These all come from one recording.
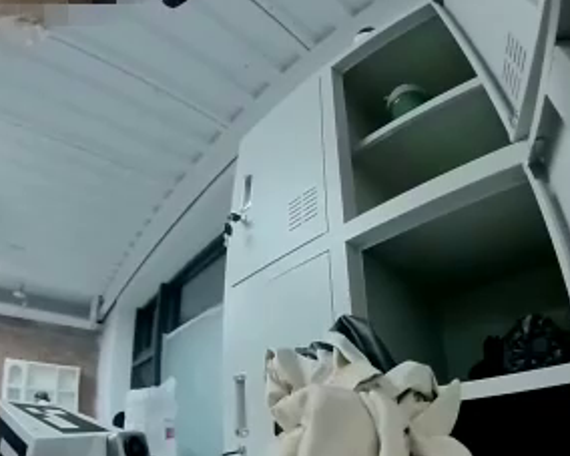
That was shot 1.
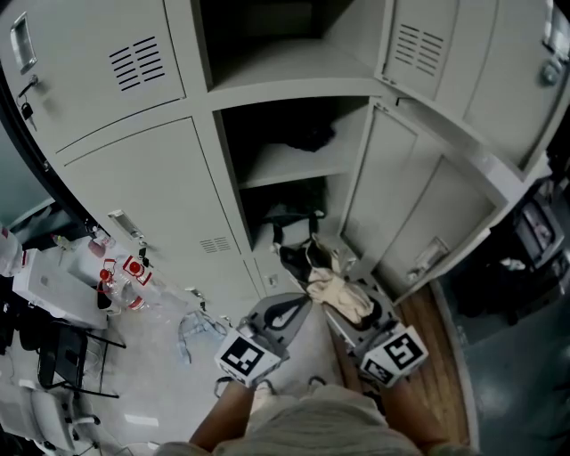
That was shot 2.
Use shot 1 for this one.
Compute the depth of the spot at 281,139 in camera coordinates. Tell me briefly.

That's 0.7 m.

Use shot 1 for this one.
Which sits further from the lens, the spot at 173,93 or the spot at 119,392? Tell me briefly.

Looks like the spot at 119,392.

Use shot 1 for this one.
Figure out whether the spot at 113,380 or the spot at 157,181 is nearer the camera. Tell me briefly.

Pretty sure it's the spot at 157,181.

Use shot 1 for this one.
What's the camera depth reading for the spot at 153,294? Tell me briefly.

That's 3.6 m.

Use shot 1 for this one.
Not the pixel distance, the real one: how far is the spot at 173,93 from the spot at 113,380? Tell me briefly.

The distance is about 3.4 m.

